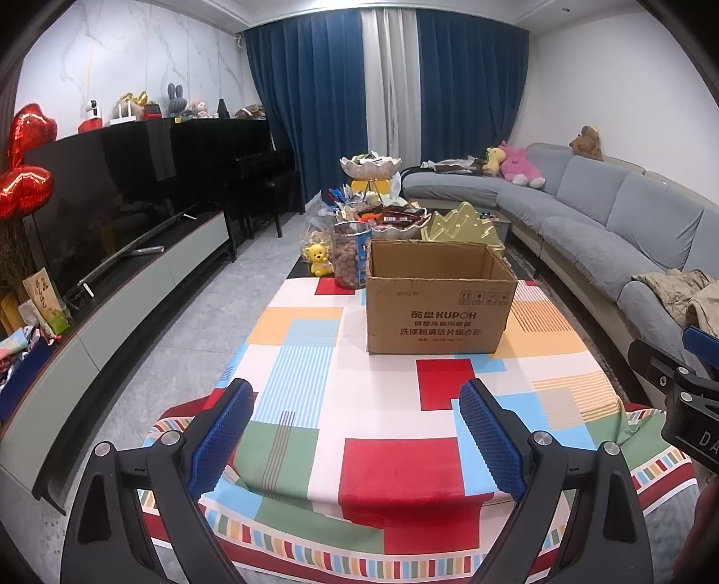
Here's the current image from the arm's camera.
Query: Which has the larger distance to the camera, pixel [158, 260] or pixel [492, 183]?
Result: pixel [492, 183]
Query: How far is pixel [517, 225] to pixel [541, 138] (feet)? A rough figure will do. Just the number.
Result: 5
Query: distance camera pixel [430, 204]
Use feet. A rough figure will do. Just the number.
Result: 7
